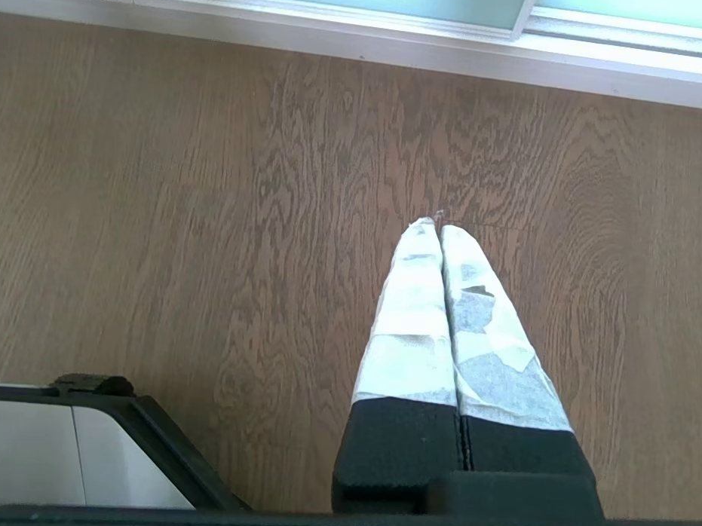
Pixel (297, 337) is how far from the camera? The depth is 65.1 cm.
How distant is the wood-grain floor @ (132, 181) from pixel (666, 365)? Approximately 78.2 cm.
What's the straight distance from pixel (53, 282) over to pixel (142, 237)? It's about 12.9 cm.
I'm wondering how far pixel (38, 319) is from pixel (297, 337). They're about 34.2 cm apart.
